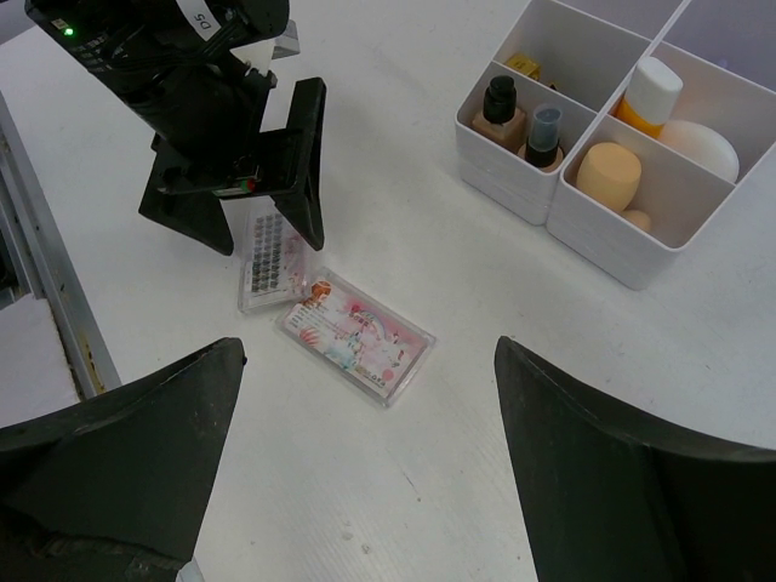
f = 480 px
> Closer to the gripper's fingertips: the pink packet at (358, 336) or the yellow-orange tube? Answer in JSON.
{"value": "pink packet"}
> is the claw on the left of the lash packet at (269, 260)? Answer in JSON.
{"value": false}
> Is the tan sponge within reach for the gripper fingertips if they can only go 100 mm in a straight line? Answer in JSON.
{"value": false}
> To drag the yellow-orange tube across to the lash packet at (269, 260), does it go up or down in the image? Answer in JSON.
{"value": "down"}
